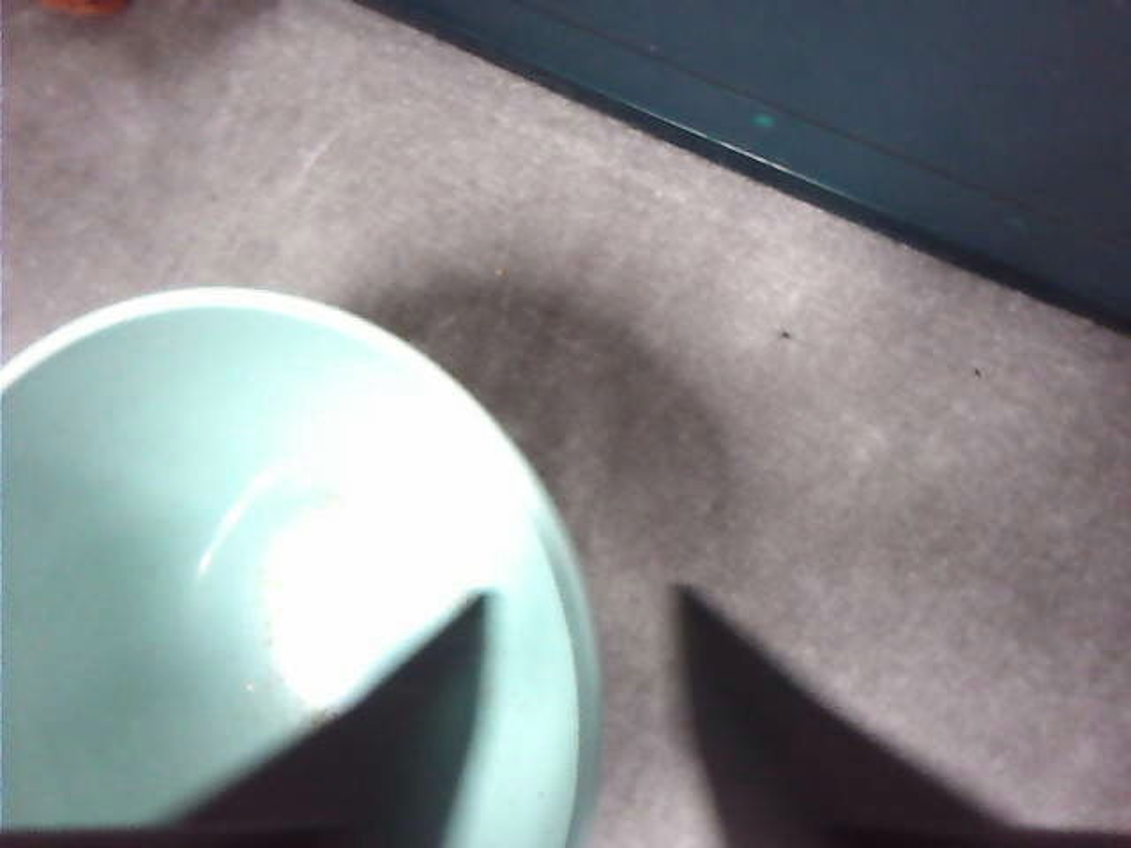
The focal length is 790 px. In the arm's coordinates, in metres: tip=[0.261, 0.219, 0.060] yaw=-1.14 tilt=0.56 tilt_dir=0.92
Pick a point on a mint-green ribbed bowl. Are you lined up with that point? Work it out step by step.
Mint-green ribbed bowl: pixel (177, 532)
Going straight down, the gripper lands at: (586, 613)
Offset right in the picture ~ -0.090 m
Offset up in the picture ~ 0.010 m
Picture right, in the arm's axes = (cos(yaw), sin(yaw)) = (cos(-1.14), sin(-1.14)) = (0.418, -0.909)
Picture up, in the arm's axes = (-sin(yaw), cos(yaw)) = (0.909, 0.418)
Move = offset right * picture right + offset up * picture up = -0.090 * (0.418, -0.909) + 0.010 * (0.909, 0.418) = (-0.029, 0.086) m
Target = tip + move = (0.261, 0.219) + (-0.029, 0.086) = (0.232, 0.305) m
Length of the move = sqrt((-0.029)**2 + 0.086**2) = 0.091 m
Lined up (within 0.02 m)? 0.091 >= 0.02, so no
